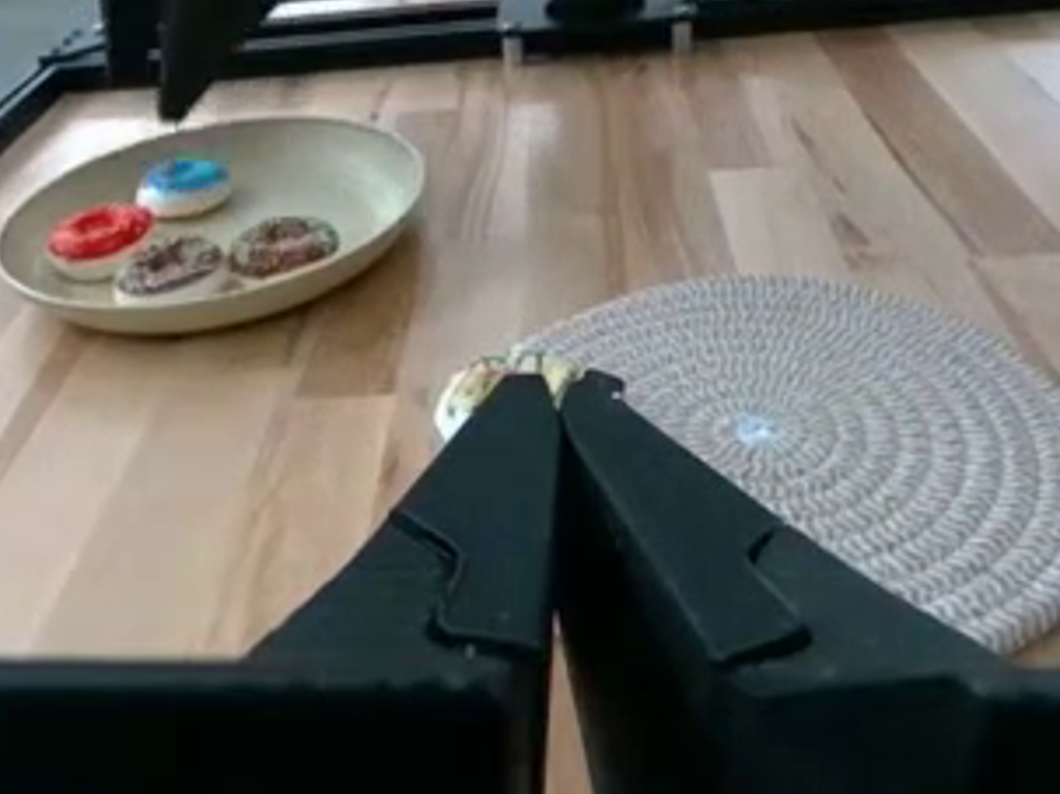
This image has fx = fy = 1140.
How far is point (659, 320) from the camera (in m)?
0.440
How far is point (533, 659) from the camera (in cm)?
6.0
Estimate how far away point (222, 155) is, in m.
0.618
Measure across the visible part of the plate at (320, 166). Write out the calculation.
Physical size ≈ 19.3 cm
Opposite edges: (2, 269), (421, 185)
Size in pixels = √((421 - 2)² + (269 - 185)²) = 427 px
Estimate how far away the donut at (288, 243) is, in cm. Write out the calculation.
Physical size ≈ 4.5 cm
Opposite edges: (233, 260), (330, 228)
Size in pixels = √((330 - 233)² + (260 - 228)²) = 102 px
Depth = focal length · physical size / size in pixels = 1140 · 4.5 / 102 = 50.3 cm
